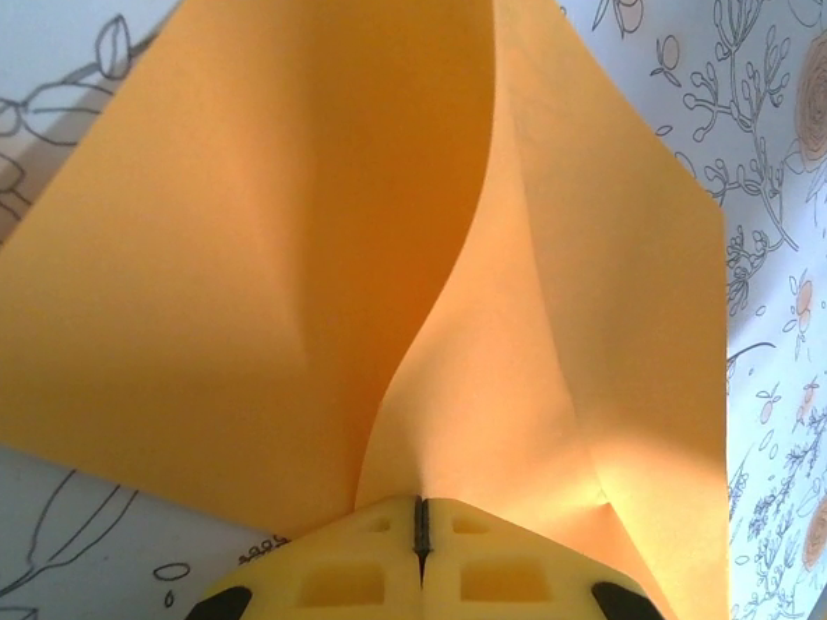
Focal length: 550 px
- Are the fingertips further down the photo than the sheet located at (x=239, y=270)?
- Yes.
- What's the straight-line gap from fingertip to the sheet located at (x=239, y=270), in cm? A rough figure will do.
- I estimate 5cm.
